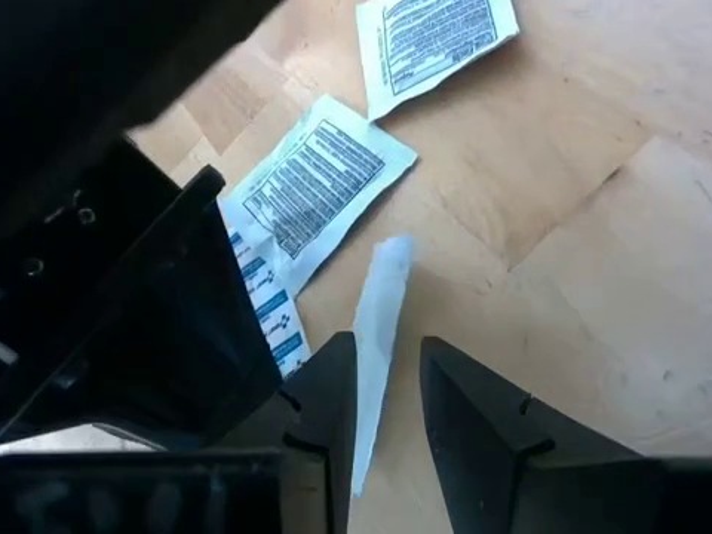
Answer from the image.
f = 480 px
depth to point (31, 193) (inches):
2.7
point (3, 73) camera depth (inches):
2.5
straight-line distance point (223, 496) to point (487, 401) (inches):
1.9
